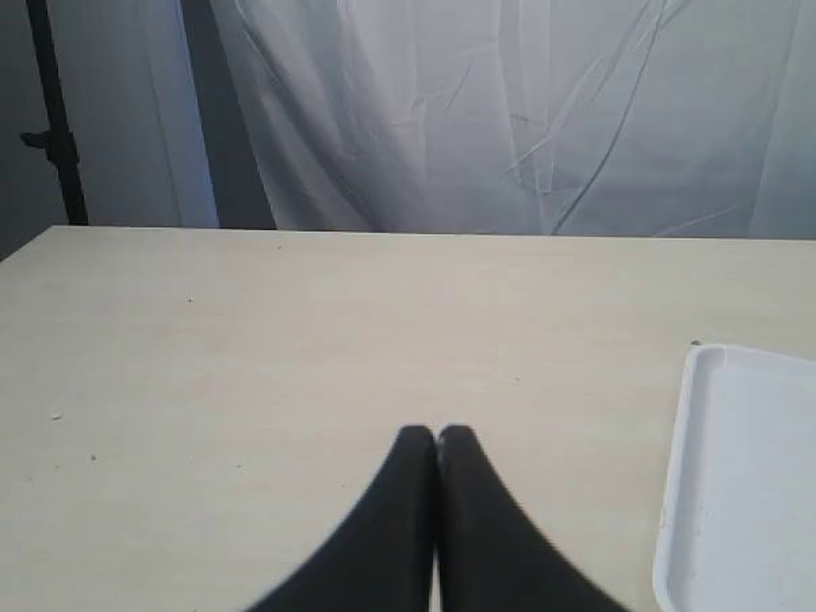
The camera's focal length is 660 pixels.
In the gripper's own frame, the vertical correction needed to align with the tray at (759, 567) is 170 mm down.
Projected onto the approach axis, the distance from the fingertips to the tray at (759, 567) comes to 162 mm.
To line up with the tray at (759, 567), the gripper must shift right.
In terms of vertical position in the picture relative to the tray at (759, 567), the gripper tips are further up.
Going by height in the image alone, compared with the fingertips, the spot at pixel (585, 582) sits lower.
